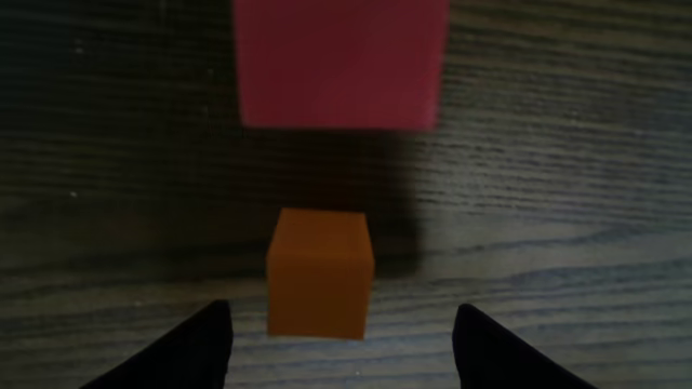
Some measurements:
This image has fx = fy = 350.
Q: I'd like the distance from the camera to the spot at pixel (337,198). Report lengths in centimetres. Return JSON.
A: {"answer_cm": 10.5}
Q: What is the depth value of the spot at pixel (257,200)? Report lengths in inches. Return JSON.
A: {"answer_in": 4.1}
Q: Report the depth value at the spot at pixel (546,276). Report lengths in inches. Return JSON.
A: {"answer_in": 4.6}
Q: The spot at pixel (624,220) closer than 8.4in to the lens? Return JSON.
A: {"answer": true}
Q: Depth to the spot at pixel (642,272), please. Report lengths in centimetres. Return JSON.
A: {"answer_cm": 11.7}
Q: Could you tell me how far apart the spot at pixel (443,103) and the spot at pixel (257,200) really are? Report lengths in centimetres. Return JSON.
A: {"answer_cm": 6.0}
